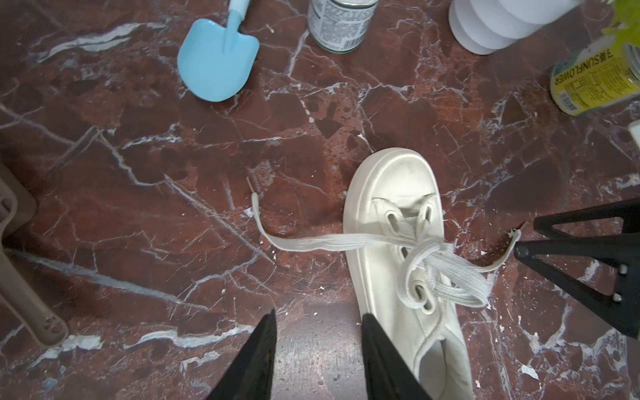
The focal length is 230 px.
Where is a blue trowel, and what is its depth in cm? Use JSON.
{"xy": [216, 56], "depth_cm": 23.6}
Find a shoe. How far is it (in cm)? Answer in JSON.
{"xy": [405, 267], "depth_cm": 17.3}
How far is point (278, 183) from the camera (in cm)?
25.0
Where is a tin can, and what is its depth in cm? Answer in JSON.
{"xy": [338, 20], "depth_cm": 23.3}
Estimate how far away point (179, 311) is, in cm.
22.2
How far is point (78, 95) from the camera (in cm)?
22.6
